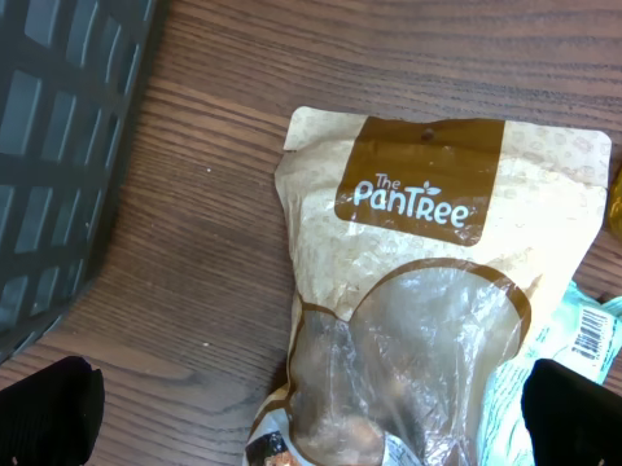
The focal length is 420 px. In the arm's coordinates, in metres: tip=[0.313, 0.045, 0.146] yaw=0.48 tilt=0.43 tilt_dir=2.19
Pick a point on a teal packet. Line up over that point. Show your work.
Teal packet: at (583, 335)
Going straight down, the gripper lands at: (311, 296)
Error right in the picture ~ 0.141 m
Error up in the picture ~ -0.022 m
Picture right, in the arm's axes = (cos(yaw), sin(yaw)) = (cos(0.48), sin(0.48)) = (0.887, 0.462)
Picture up, in the arm's axes = (-sin(yaw), cos(yaw)) = (-0.462, 0.887)
Move = error right * picture right + error up * picture up = 0.141 * (0.887, 0.462) + (-0.022) * (-0.462, 0.887) = (0.135, 0.046) m
Goal = tip + move = (0.313, 0.045) + (0.135, 0.046) = (0.448, 0.091) m
Distance to move = sqrt(0.135**2 + 0.046**2) = 0.143 m
Lined up before moving (within 0.02 m)? 0.143 >= 0.02, so no
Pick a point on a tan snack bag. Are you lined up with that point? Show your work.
Tan snack bag: at (445, 211)
Going straight down, the gripper lands at: (311, 296)
Error right in the picture ~ 0.061 m
Error up in the picture ~ 0.041 m
Picture right, in the arm's axes = (cos(yaw), sin(yaw)) = (cos(0.48), sin(0.48)) = (0.887, 0.462)
Picture up, in the arm's axes = (-sin(yaw), cos(yaw)) = (-0.462, 0.887)
Move = error right * picture right + error up * picture up = 0.061 * (0.887, 0.462) + 0.041 * (-0.462, 0.887) = (0.035, 0.065) m
Goal = tip + move = (0.313, 0.045) + (0.035, 0.065) = (0.348, 0.110) m
Distance to move = sqrt(0.035**2 + 0.065**2) = 0.074 m
Lined up (within 0.02 m)? 0.074 >= 0.02, so no
